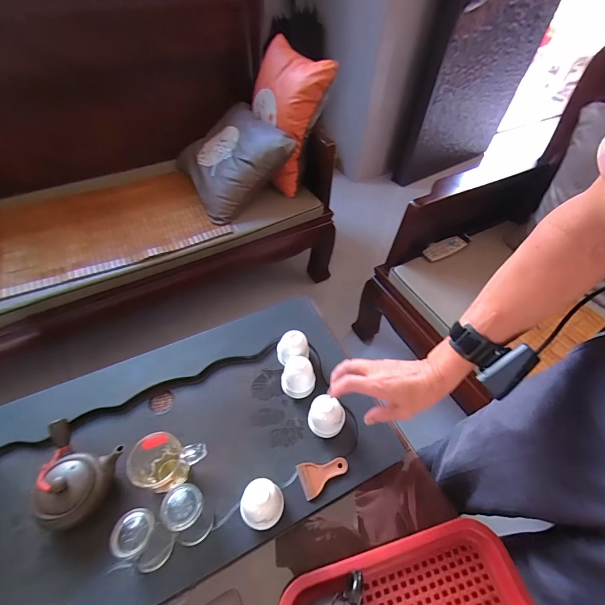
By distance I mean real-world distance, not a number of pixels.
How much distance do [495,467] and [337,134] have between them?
1921mm

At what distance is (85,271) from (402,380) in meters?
0.92

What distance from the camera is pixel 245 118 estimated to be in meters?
1.13

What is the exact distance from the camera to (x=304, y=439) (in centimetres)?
53.8

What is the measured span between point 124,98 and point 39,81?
257mm

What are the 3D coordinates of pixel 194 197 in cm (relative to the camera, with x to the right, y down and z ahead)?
(-37.8, -36.8, 114.7)

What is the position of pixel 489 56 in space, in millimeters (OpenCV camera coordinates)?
(900, -1187, 1578)

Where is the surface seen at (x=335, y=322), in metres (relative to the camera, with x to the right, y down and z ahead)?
(0.137, 0.084, 1.346)

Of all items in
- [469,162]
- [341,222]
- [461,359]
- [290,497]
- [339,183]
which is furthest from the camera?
[469,162]

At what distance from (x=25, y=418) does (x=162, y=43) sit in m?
1.13

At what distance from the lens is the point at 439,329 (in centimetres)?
92.8

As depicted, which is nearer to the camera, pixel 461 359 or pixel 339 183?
pixel 461 359

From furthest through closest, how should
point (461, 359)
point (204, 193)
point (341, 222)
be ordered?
point (341, 222)
point (204, 193)
point (461, 359)

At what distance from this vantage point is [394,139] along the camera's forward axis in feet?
7.74

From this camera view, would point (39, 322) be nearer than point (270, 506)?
No

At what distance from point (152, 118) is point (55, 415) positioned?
4.385 feet

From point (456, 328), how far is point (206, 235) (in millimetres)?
827

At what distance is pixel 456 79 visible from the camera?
61.49 inches

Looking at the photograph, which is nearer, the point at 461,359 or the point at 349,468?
the point at 461,359

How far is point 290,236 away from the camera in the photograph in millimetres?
1158

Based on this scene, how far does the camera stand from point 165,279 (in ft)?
3.38

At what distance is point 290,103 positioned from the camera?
1.02 meters

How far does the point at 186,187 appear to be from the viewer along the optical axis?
1.18 metres
